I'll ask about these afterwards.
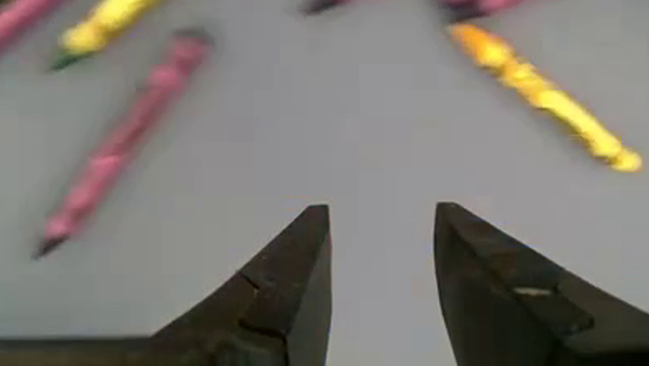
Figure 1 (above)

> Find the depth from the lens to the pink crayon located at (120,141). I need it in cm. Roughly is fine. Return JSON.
{"estimate_cm": 17}
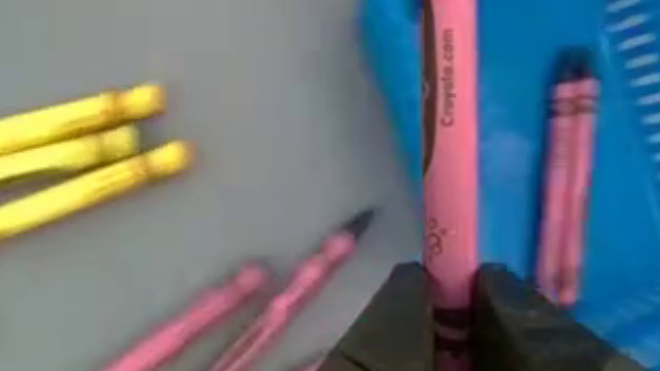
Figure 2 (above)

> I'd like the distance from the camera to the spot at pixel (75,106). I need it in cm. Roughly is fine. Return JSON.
{"estimate_cm": 20}
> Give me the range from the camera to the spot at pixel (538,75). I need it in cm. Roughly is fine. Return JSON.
{"estimate_cm": 24}
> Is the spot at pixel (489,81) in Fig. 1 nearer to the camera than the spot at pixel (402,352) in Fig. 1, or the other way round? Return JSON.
{"estimate": "spot at pixel (489,81) in Fig. 1"}
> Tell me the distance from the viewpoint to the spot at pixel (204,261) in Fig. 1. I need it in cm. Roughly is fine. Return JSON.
{"estimate_cm": 19}
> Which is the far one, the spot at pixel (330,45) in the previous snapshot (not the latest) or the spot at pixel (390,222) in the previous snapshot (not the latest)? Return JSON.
{"estimate": "spot at pixel (390,222) in the previous snapshot (not the latest)"}
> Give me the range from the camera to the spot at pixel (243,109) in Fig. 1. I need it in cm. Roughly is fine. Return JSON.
{"estimate_cm": 18}
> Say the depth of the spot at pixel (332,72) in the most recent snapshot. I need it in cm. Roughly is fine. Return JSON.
{"estimate_cm": 22}
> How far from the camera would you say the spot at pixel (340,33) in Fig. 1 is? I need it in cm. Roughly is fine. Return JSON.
{"estimate_cm": 17}
